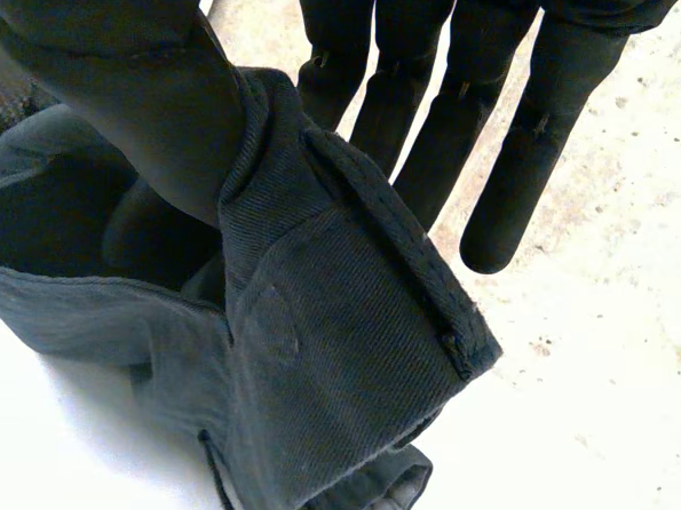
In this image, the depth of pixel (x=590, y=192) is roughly 52.6 cm.
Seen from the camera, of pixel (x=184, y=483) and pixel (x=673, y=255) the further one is pixel (x=673, y=255).
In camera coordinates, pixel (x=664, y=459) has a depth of 49.8 cm.
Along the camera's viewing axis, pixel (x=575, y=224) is 53.6 cm out.
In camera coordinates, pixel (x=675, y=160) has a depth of 48.1 cm.
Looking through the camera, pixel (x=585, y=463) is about 50.5 cm away.
